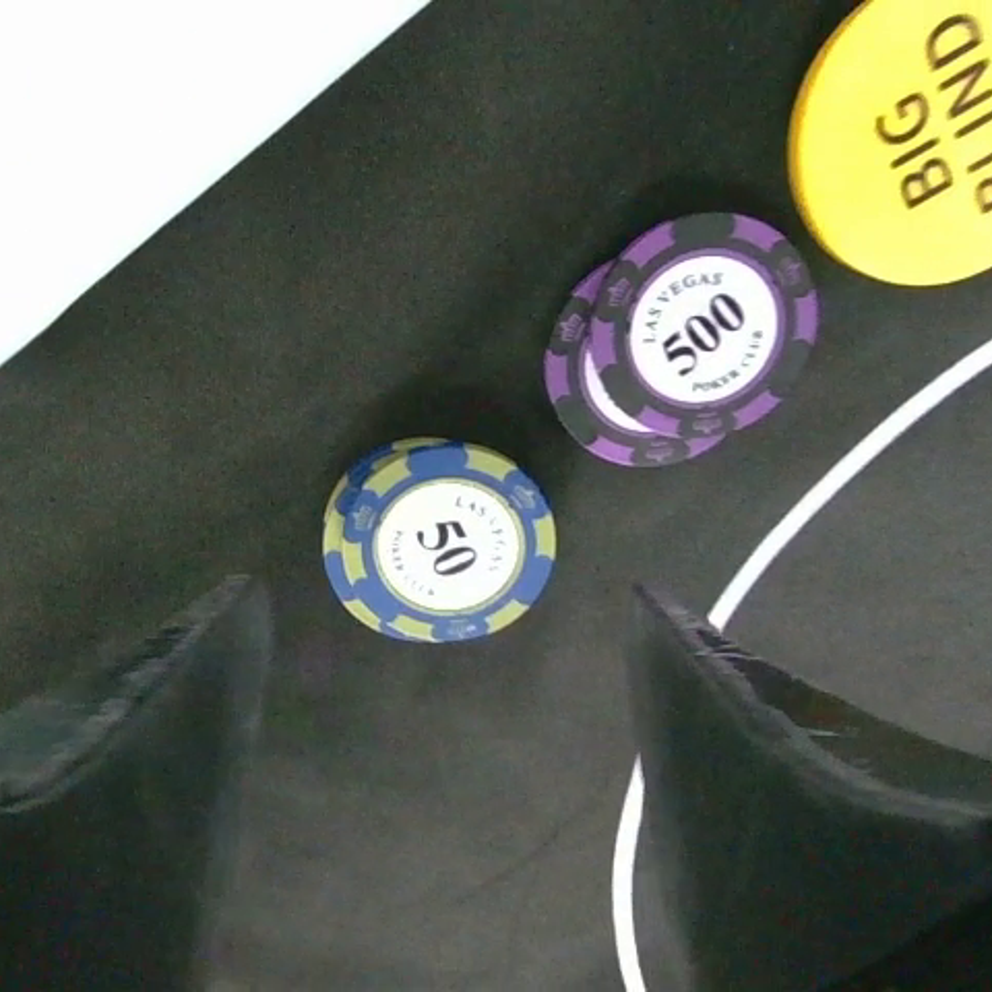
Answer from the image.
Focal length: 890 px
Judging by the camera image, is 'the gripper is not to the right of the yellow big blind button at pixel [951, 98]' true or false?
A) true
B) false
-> A) true
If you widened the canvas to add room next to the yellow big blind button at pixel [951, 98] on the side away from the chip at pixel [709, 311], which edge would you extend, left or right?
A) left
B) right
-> B) right
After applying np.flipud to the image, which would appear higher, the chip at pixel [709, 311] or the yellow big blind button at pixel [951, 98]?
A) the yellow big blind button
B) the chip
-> B) the chip
